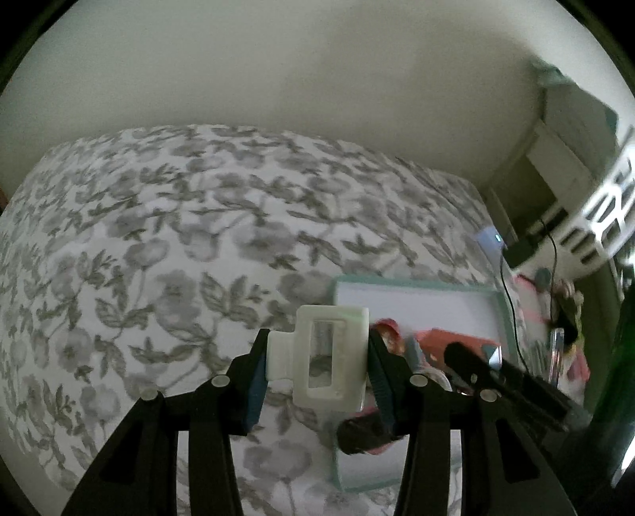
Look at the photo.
**Using depth, how far is the floral bedspread at (159,238) from point (406,264)?
a. 0.658 m b. 0.347 m**
b

**Determine whether point (313,260) is positioned at a distance of less than 0.7 m from the camera.
a. No b. Yes**
b

**How far away does the floral bedspread at (159,238) sit from the point where this was shot?
a. 0.517 m b. 0.273 m**
b

**How far does the mint-rimmed white tray at (417,284) lie from the point of view of this shot?
a. 0.291 m b. 0.630 m**
a

**Can you tell if point (322,404) is more than 0.06 m away from the camera?
a. No b. Yes**
b

**Compare the depth of point (448,428) and point (406,264). Which is farther?
a. point (406,264) b. point (448,428)**
a

**Say the depth of point (431,208).
a. 0.827 m b. 0.209 m c. 0.105 m d. 0.415 m**
d

